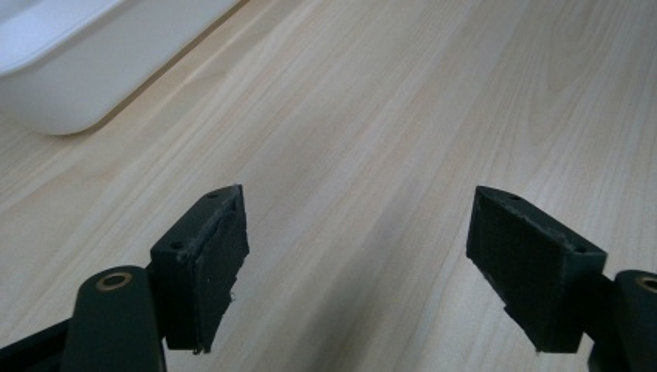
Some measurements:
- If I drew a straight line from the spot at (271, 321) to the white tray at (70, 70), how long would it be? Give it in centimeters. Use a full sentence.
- A straight line from the spot at (271, 321) to the white tray at (70, 70) would be 14 centimeters long.
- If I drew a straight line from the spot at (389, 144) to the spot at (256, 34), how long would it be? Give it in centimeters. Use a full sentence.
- A straight line from the spot at (389, 144) to the spot at (256, 34) would be 11 centimeters long.
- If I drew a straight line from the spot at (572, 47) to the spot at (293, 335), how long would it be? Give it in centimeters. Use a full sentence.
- A straight line from the spot at (572, 47) to the spot at (293, 335) would be 24 centimeters long.
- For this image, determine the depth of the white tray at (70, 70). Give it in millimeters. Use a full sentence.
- Looking through the camera, the white tray at (70, 70) is about 142 millimeters away.
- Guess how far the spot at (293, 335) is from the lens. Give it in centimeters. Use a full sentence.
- From where the picture was taken, the spot at (293, 335) is about 14 centimeters away.
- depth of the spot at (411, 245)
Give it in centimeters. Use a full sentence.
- Relative to the camera, the spot at (411, 245) sits at a depth of 16 centimeters.
